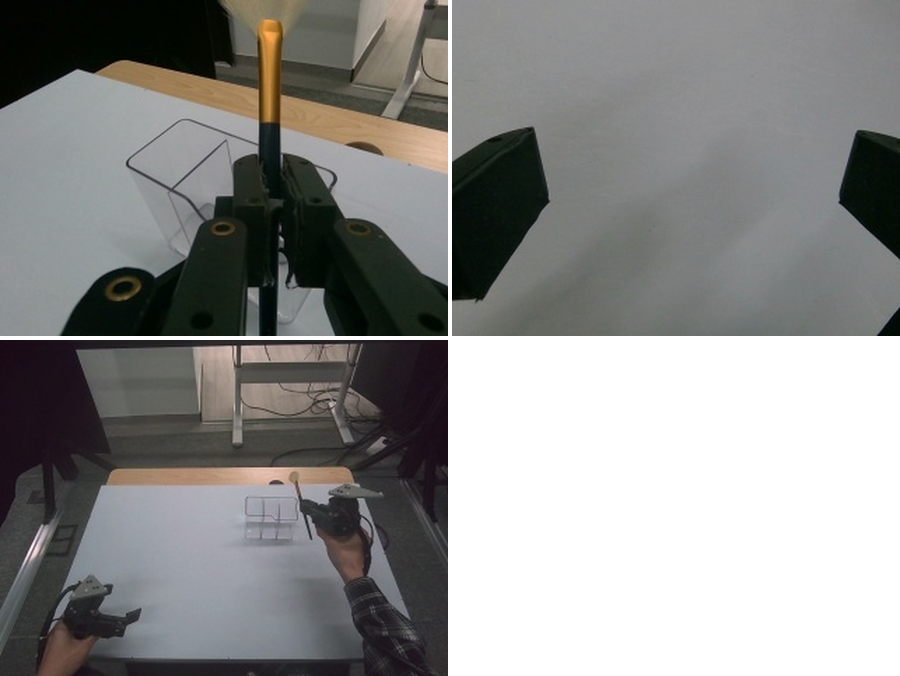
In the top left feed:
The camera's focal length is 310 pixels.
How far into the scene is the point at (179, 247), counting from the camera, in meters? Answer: About 0.255m.
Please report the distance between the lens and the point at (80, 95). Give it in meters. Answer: The camera is 0.516m from the point at (80, 95).
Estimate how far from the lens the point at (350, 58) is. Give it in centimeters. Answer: Around 155.7cm.
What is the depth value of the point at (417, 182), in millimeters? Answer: That's 282mm.
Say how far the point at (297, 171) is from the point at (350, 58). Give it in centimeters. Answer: It's about 170.2cm.
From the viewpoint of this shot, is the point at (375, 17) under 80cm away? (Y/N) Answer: N
